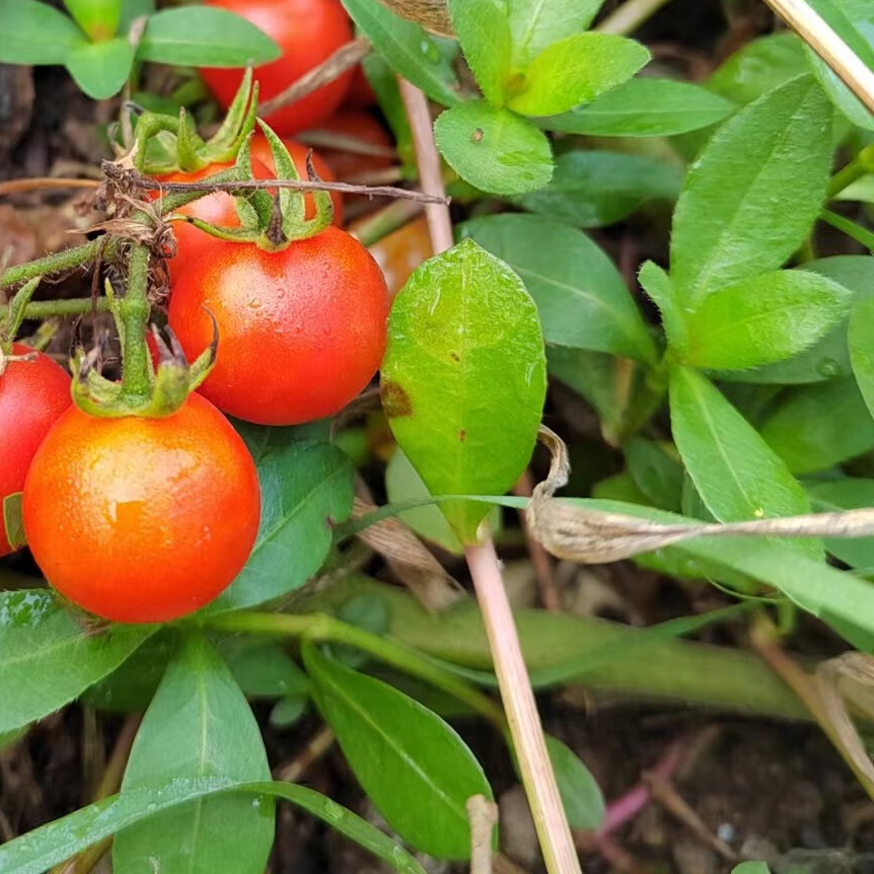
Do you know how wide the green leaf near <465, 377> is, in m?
0.019m
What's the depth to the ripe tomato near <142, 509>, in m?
0.185m
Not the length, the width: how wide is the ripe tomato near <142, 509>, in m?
0.025m
